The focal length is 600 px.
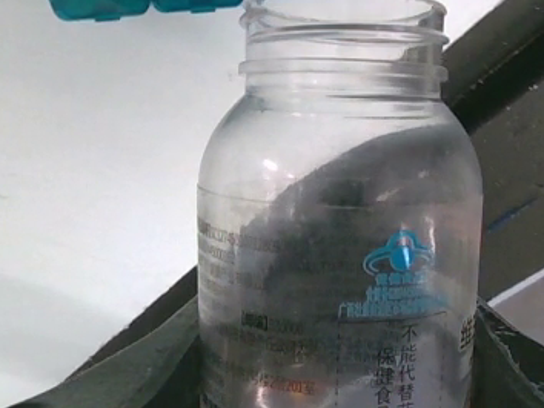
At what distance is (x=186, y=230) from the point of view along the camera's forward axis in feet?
0.974

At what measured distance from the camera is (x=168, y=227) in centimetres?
29.5

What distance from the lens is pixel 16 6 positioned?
21.0cm

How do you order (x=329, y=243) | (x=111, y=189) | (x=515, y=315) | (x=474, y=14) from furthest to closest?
(x=515, y=315) > (x=111, y=189) > (x=474, y=14) > (x=329, y=243)

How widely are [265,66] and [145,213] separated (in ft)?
0.660

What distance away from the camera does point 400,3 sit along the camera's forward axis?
0.090m

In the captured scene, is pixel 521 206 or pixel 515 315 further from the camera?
pixel 515 315

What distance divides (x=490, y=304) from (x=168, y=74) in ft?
0.777

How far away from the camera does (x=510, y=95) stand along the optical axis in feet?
0.807

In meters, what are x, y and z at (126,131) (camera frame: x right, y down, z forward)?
(-0.057, -0.029, 0.250)

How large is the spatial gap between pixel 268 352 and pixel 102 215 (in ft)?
0.687

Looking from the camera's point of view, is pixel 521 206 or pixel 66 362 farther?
pixel 66 362

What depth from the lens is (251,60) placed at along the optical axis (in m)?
0.099

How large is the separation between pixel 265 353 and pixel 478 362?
0.036 m

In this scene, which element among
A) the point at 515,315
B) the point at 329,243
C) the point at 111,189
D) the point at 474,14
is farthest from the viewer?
the point at 515,315

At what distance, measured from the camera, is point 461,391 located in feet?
0.319

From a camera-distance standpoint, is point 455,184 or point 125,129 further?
point 125,129

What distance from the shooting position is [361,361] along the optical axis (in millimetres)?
89

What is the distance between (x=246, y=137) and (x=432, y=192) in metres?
0.030

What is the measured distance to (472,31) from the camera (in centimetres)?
22.5

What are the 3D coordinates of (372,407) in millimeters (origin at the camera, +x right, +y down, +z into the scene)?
(15, 31, 90)

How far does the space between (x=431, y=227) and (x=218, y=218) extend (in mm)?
33

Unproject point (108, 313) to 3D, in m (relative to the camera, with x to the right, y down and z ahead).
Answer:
(-0.090, 0.061, 0.344)
